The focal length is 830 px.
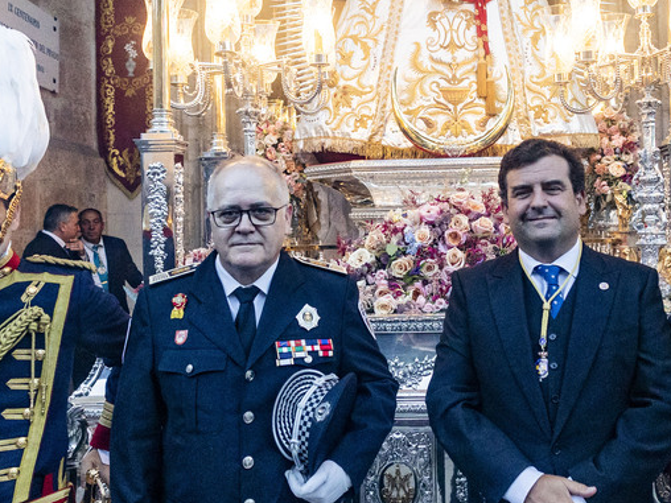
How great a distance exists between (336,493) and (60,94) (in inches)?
239

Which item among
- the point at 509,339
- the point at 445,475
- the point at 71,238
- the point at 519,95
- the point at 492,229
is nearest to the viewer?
the point at 509,339

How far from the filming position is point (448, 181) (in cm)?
430

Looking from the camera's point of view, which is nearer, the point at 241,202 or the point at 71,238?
the point at 241,202

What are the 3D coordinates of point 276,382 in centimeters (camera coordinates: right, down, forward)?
(-13, 31, 203)

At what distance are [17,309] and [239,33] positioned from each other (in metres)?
2.22

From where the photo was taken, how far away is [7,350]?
2.03m

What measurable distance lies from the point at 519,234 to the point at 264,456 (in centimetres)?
80

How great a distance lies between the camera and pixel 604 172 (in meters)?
4.12

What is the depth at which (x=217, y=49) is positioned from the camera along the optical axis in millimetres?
3823

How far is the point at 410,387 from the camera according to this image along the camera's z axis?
3.13 meters

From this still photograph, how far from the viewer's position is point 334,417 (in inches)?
79.3

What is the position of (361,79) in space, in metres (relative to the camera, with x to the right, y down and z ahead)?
(0.15, -0.95, 4.56)

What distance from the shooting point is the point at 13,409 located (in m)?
2.05

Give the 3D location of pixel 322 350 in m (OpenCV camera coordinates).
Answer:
(-0.02, 0.24, 2.05)

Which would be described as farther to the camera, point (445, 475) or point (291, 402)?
point (445, 475)

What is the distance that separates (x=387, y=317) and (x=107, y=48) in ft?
17.6

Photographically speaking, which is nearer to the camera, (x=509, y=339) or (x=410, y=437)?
(x=509, y=339)

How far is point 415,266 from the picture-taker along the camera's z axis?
3682 millimetres

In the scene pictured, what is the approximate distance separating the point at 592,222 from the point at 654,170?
2.95 feet

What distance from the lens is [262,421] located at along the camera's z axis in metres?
2.01

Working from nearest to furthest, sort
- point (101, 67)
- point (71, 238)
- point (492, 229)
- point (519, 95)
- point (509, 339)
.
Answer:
point (509, 339), point (492, 229), point (519, 95), point (71, 238), point (101, 67)

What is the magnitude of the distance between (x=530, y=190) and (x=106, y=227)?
6619 mm
